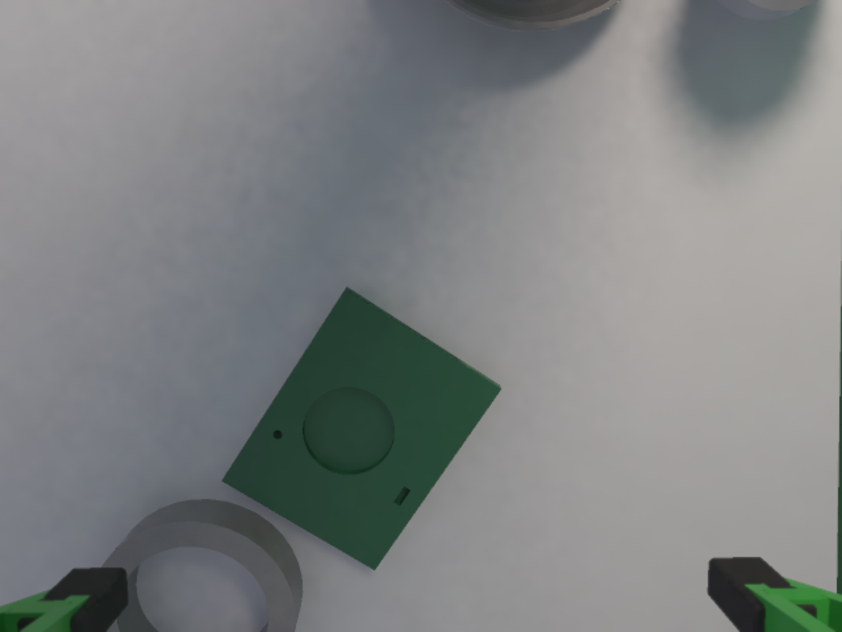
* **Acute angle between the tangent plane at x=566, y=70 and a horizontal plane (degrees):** 0
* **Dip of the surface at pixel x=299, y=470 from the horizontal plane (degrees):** 0
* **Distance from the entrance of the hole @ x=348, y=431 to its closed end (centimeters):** 0.6
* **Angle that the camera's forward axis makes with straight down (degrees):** 10
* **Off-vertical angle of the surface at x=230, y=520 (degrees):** 0
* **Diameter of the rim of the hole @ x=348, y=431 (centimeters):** 4.7
